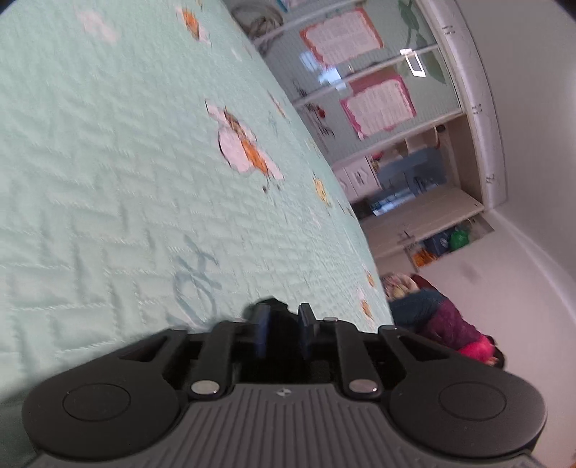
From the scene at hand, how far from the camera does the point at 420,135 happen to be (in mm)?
2471

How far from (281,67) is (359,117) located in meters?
0.822

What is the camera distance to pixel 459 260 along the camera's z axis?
2372mm

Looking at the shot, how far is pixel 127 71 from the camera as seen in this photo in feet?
0.512

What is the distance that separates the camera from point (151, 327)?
0.111 metres

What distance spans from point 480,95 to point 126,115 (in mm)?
3000

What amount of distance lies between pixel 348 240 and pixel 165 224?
800 mm

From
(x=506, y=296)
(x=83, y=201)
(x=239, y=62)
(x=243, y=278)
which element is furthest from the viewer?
(x=506, y=296)

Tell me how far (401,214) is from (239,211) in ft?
11.108

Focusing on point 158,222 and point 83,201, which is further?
point 158,222

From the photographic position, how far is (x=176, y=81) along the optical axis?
0.231m

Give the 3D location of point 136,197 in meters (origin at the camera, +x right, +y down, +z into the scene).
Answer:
(-0.084, -0.027, 0.134)

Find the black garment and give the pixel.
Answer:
(270, 304)

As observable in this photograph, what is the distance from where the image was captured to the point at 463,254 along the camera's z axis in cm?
238.5

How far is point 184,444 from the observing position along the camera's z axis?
43mm

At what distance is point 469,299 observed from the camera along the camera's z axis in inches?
78.64

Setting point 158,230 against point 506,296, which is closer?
point 158,230

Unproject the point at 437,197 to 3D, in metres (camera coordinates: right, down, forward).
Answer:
(1.987, -0.618, 3.058)
